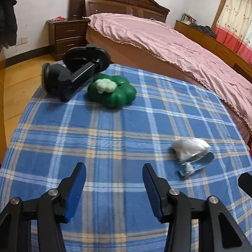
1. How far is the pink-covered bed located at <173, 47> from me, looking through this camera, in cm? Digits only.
98.1
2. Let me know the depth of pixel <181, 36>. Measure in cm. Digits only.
186.6
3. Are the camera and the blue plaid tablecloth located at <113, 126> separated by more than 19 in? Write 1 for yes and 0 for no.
0
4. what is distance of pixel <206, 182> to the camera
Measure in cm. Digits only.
19.5
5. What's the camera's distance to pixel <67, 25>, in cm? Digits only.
113.8
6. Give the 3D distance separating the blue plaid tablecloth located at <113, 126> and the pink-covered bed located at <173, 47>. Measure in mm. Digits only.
1092
